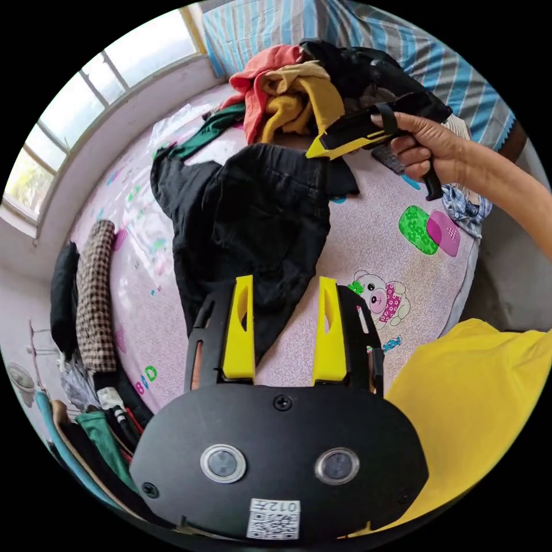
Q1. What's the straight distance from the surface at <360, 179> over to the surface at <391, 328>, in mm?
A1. roughly 372 mm

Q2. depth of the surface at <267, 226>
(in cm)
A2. roughly 31.3 cm

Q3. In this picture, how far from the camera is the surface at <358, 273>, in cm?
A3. roughly 30.4 cm

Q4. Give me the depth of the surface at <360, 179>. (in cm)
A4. roughly 34.7 cm

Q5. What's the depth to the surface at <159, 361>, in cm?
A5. roughly 31.4 cm

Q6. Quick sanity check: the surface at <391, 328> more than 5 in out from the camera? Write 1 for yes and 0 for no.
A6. 1

